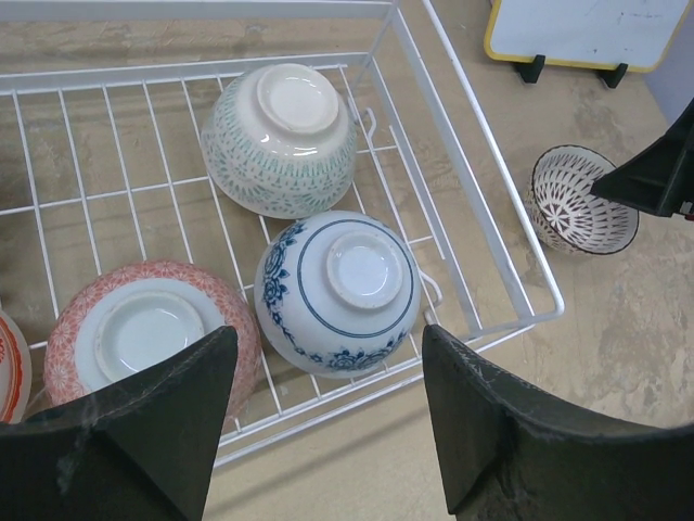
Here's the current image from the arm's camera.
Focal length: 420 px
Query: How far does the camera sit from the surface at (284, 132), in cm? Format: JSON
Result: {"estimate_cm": 25.9}
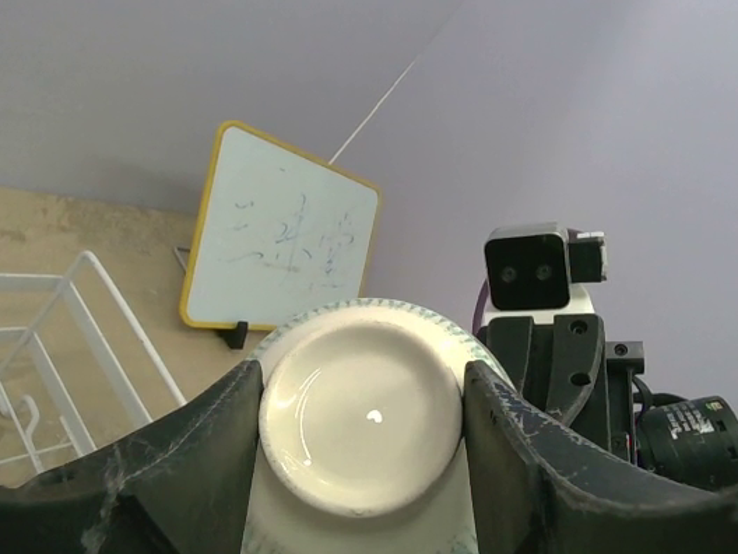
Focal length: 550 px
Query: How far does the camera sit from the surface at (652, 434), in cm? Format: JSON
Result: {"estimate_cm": 27.6}
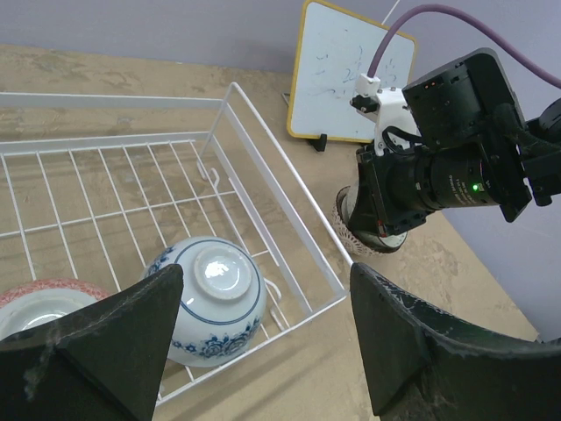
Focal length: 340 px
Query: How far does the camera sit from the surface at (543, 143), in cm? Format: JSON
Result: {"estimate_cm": 23.2}
